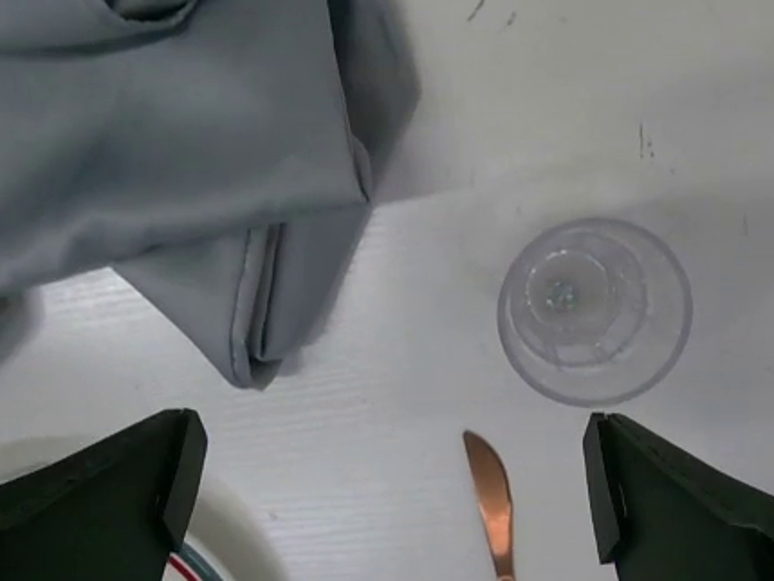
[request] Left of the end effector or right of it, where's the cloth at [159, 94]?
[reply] Left.
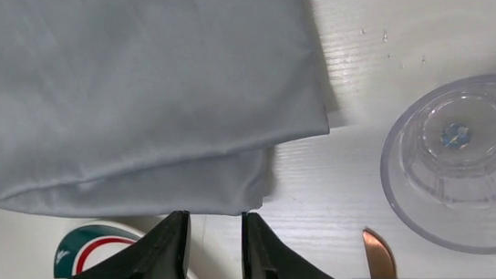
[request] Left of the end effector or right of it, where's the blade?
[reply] Right.
